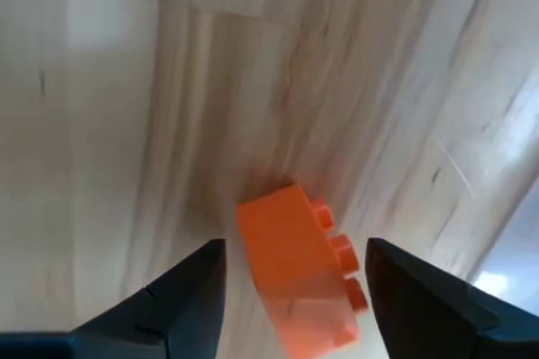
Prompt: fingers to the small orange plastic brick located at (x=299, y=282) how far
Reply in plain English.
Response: Distance from the fingertips to the small orange plastic brick located at (x=299, y=282): 20 mm.

